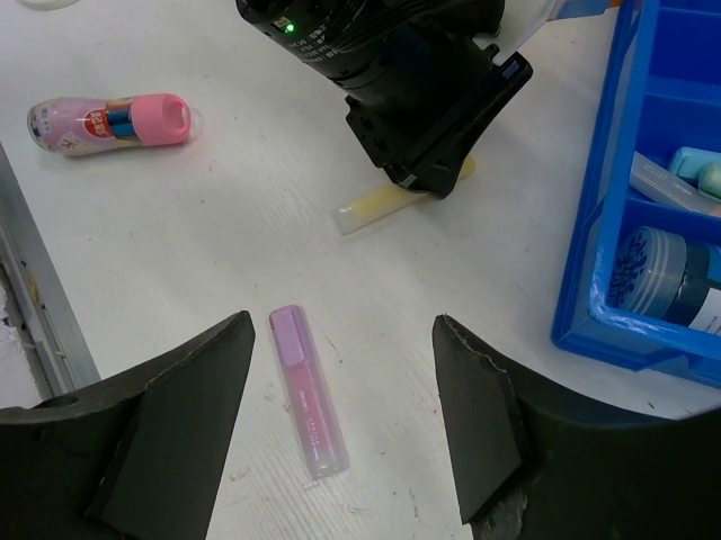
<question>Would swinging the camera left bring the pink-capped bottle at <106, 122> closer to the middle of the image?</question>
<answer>yes</answer>
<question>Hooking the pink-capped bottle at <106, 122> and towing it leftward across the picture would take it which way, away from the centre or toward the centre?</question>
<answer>away from the centre</answer>
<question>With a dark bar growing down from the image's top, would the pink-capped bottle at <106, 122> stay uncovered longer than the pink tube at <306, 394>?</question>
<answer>no</answer>
